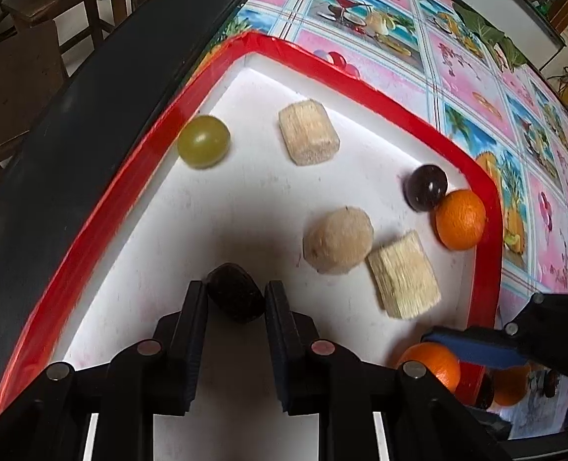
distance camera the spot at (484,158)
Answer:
The camera is 23.6 cm from the spot at (484,158).
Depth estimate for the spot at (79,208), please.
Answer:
12.2 cm or so.
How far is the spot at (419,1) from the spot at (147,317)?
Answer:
I'd say 51.4 cm.
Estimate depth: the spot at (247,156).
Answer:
Roughly 15.6 cm.
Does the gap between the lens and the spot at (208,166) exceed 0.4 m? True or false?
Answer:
false
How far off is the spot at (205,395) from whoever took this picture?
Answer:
11.6 cm from the camera.
